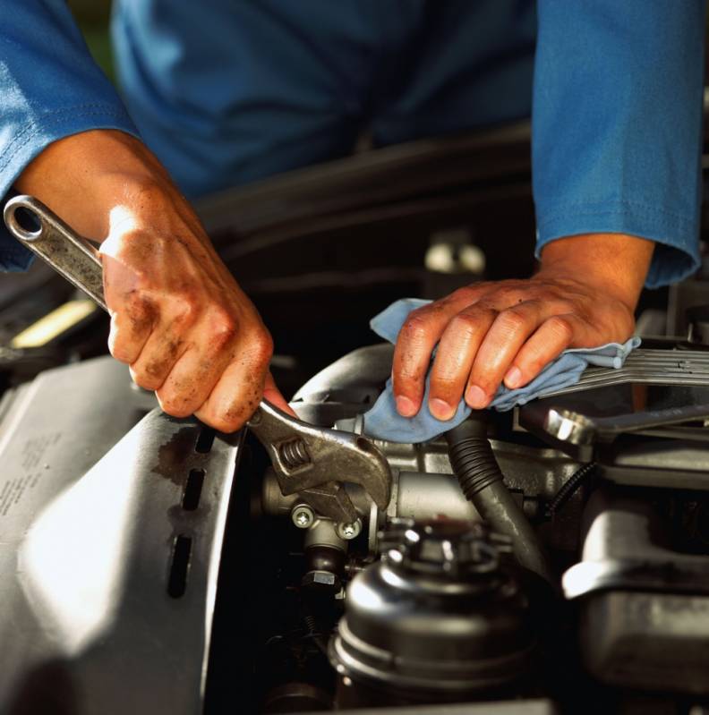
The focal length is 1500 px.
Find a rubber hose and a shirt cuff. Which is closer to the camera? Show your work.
Rubber hose: at (492, 491), depth ≈ 84.1 cm
Shirt cuff: at (636, 225), depth ≈ 107.3 cm
Compare the depths: 84.1 < 107.3
Answer: rubber hose
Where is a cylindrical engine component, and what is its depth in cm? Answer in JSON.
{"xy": [431, 621], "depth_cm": 71.0}
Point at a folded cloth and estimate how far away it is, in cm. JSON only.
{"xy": [504, 397], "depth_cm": 89.8}
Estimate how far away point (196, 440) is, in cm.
90.5
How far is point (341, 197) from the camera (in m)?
1.47
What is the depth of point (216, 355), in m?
0.88
